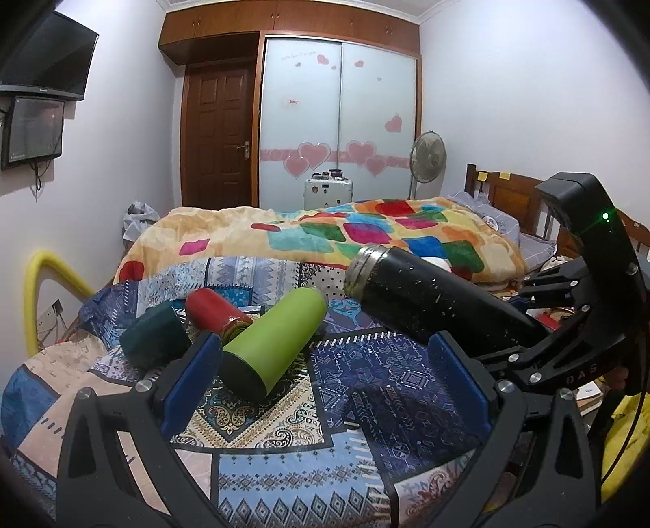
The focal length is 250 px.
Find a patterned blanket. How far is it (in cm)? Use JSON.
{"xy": [430, 228], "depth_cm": 95.5}
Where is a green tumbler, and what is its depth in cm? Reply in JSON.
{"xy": [260, 354], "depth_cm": 21.6}
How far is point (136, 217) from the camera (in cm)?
137.1
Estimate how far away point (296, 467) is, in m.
0.154
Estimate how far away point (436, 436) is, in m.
0.177
